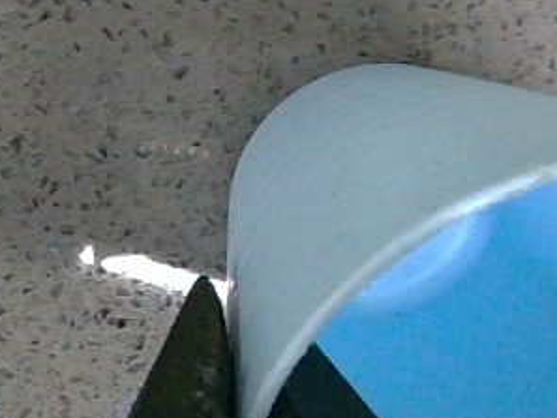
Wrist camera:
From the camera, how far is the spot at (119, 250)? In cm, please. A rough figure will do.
15

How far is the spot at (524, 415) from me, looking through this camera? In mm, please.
141

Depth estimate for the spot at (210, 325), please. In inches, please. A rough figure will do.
3

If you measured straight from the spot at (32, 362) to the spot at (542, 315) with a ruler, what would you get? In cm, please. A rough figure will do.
10

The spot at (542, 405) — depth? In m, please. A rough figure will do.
0.14

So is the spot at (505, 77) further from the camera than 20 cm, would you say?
No.

